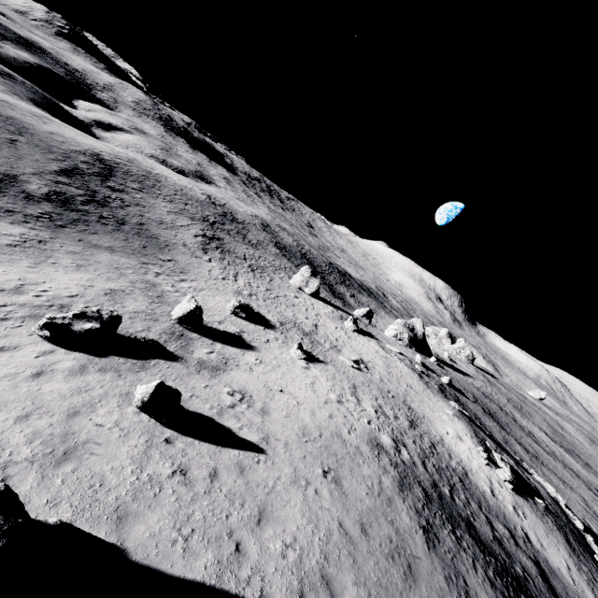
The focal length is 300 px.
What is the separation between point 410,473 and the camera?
54.9 ft

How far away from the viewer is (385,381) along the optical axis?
3130cm

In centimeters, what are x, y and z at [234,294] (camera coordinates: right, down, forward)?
(-823, -53, 3788)

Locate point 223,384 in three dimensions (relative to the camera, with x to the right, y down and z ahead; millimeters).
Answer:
(-4056, 4611, 16125)

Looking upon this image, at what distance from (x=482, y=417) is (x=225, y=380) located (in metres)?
45.0

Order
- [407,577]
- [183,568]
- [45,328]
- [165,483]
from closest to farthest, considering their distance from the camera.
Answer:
[183,568]
[165,483]
[407,577]
[45,328]

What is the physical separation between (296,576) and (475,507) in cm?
1531

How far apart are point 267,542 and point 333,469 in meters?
5.32

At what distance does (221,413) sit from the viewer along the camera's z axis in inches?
526

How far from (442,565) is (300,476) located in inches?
253

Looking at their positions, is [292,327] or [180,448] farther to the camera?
[292,327]

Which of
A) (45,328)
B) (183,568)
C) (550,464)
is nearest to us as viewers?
(183,568)

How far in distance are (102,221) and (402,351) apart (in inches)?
1885

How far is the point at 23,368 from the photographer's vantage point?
10891 millimetres

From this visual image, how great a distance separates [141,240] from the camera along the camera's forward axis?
120 ft

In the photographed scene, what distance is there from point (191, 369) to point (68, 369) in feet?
18.2

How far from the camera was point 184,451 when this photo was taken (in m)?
10.2

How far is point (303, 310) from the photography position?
45.2 meters

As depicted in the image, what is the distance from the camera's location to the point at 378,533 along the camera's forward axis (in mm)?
11117

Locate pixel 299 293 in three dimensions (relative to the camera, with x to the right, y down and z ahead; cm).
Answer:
(9, -94, 5459)

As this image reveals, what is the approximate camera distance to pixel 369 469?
14.8 meters

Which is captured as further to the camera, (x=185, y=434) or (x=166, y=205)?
(x=166, y=205)

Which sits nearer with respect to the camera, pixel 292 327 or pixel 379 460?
pixel 379 460
